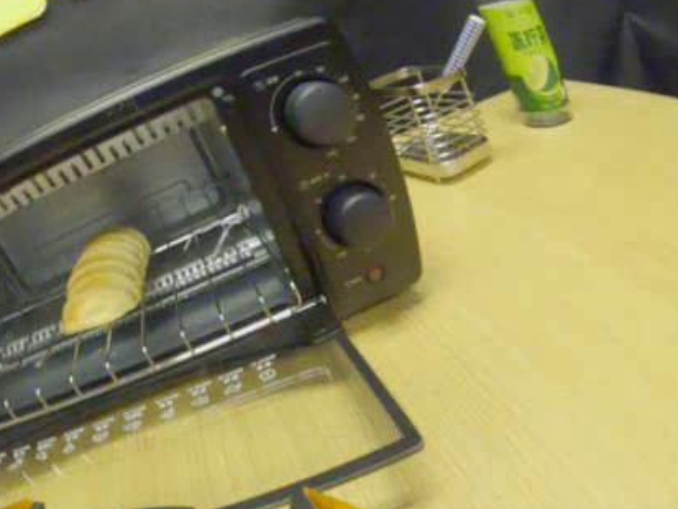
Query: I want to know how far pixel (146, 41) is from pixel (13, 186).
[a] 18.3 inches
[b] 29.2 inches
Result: [a] 18.3 inches
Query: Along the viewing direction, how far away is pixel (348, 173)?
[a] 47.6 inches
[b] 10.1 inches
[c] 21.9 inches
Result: [b] 10.1 inches
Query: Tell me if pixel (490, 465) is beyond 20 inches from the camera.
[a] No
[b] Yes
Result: [a] No
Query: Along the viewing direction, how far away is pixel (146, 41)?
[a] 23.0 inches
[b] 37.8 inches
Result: [a] 23.0 inches
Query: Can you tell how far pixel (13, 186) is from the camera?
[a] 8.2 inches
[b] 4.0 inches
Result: [a] 8.2 inches
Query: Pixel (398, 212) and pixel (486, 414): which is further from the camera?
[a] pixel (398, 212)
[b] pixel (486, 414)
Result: [a] pixel (398, 212)
